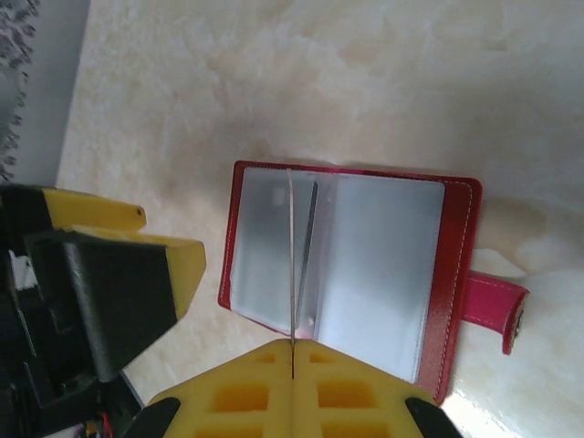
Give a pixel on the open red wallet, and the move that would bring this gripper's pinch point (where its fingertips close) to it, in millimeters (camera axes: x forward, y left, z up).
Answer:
(383, 264), offset (85, -45, 15)

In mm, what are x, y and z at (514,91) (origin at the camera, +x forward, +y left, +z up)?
(149, -93, 55)

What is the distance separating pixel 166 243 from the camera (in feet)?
0.518

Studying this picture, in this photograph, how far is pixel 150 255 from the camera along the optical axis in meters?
0.144

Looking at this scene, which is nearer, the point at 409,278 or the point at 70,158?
the point at 409,278

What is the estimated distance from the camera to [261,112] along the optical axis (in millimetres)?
244

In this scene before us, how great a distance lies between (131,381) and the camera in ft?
1.157

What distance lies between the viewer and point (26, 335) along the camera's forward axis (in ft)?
0.454

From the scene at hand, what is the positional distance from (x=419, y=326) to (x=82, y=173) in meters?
0.435

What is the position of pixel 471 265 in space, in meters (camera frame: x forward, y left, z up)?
(0.158, -0.079, -0.019)

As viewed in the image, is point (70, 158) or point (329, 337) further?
point (70, 158)

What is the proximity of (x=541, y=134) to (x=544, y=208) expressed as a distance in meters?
0.030

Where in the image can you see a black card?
(292, 264)

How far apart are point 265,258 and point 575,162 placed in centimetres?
16.3

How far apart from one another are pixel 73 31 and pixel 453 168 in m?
0.549

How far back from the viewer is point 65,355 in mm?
136

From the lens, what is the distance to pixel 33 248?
0.401 feet

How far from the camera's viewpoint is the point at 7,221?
0.173 metres

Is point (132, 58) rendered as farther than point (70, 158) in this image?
No
